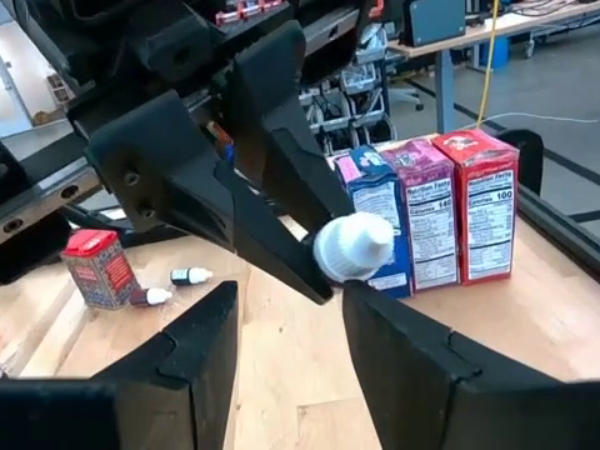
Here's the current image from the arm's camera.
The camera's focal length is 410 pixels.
Q: How far are the tips of the gripper jaws from the white cap? Tell me briefly.
A: approx 0.9 inches
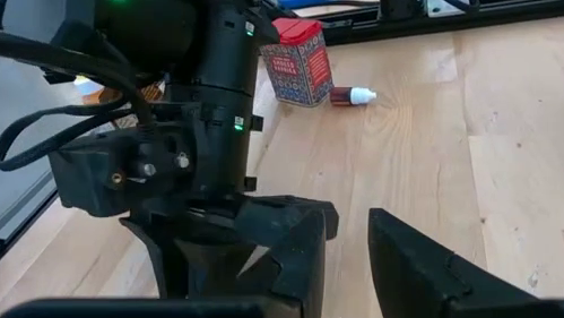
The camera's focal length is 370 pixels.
Q: How far are the tips of the gripper jaws from the small dark bottle? Tell me briefly.
A: approx 11.3 inches
